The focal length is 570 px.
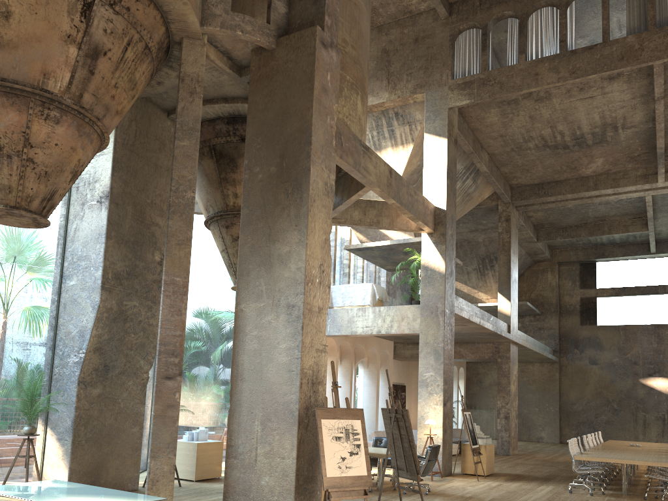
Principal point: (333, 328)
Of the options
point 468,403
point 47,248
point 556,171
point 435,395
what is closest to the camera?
point 435,395

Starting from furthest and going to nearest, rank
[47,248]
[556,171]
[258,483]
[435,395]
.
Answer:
[47,248], [556,171], [435,395], [258,483]

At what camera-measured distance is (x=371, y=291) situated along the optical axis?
50.7 feet

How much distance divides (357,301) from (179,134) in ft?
29.0

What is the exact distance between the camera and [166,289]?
7216 mm

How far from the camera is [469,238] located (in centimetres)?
2490

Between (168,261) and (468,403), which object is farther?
(468,403)

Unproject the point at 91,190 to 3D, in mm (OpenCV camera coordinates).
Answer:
(-3847, -2172, 9076)

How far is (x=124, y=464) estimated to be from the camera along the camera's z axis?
9.34 meters

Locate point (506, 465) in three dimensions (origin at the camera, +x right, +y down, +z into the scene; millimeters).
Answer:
(4841, 3856, 16084)

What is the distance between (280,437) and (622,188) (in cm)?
1642

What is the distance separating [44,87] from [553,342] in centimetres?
2561

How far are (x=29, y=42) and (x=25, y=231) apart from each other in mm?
37201

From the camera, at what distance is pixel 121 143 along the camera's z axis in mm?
9031

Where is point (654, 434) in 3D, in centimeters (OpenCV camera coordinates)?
(1420, 473, 2539)

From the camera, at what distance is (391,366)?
2099 centimetres

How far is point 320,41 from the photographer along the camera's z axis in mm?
7539

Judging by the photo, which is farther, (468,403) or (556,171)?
(468,403)

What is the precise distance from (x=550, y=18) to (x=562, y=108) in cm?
235

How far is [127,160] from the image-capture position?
30.0ft

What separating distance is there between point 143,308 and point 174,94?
3.51 m

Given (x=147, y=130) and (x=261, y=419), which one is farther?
(x=147, y=130)

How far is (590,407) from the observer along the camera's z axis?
26.8 meters
